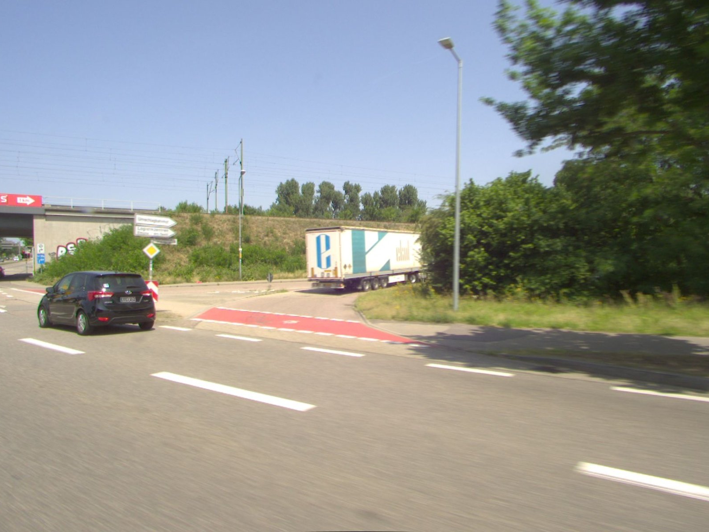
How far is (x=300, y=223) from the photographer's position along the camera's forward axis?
51.5m

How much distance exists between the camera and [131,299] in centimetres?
1097

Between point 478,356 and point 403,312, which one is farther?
point 403,312

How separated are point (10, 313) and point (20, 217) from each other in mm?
33342

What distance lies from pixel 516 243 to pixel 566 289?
2.61 metres

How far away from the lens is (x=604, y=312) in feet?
42.4

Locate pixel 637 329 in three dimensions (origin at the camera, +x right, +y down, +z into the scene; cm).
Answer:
(702, 151, 1073)

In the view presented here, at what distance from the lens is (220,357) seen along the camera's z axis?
321 inches

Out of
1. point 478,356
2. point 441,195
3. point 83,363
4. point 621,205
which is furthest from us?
point 441,195

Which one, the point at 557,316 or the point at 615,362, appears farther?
the point at 557,316

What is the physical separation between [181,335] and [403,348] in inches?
219

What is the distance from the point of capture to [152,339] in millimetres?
10109

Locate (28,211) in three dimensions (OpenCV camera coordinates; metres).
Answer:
(-30.37, -4.88, 40.84)

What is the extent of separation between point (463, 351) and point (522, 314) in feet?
17.5

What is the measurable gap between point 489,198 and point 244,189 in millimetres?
35119

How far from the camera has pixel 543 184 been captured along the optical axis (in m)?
19.3

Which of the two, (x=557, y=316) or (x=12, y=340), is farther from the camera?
(x=557, y=316)

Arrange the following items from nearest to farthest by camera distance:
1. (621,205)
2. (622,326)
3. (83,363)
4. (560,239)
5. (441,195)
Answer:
(83,363) < (622,326) < (621,205) < (560,239) < (441,195)

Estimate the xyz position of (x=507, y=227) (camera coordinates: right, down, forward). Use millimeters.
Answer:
(6167, -1504, 17570)

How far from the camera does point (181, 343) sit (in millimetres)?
9651

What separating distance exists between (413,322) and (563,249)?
729 cm

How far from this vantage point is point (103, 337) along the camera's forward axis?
10.4 meters

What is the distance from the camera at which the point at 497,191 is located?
19839 mm
